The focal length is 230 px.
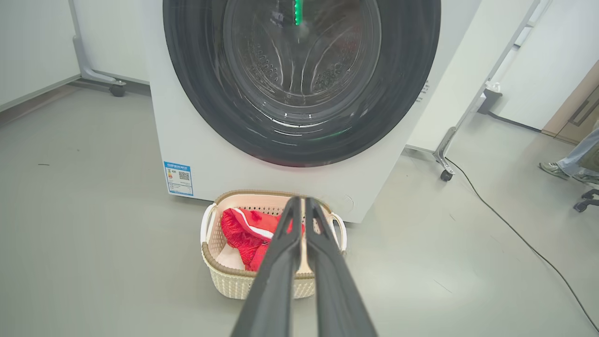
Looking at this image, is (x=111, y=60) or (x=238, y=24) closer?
(x=238, y=24)

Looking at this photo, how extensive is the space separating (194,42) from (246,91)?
0.112 meters

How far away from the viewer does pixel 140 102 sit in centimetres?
89.3

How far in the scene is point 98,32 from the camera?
2.681ft

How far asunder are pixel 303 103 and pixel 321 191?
229 mm

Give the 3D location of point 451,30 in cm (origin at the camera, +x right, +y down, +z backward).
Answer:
(24.8, -21.4, -35.8)

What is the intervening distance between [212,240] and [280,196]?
0.158m

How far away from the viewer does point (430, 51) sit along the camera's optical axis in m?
0.348

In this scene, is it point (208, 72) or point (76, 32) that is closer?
point (208, 72)

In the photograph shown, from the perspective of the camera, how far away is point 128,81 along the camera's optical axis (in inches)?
37.01

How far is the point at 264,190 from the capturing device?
53.6cm

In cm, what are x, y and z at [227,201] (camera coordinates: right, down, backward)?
(-14.8, 8.1, -46.6)

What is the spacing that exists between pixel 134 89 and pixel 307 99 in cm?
89.5

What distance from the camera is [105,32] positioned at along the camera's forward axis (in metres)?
0.818

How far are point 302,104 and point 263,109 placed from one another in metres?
0.075

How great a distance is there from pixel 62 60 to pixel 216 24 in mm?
881

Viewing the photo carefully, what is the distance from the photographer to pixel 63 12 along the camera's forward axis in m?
0.742

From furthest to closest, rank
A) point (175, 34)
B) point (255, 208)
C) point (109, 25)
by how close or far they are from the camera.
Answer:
point (109, 25) → point (255, 208) → point (175, 34)

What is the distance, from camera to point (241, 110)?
1.404ft

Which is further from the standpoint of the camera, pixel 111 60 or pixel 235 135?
pixel 111 60

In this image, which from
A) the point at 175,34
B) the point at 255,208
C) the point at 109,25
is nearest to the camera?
the point at 175,34

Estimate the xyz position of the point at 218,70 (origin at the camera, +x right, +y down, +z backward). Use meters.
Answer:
(-0.139, -0.158, -0.389)

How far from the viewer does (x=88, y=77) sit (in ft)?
2.937
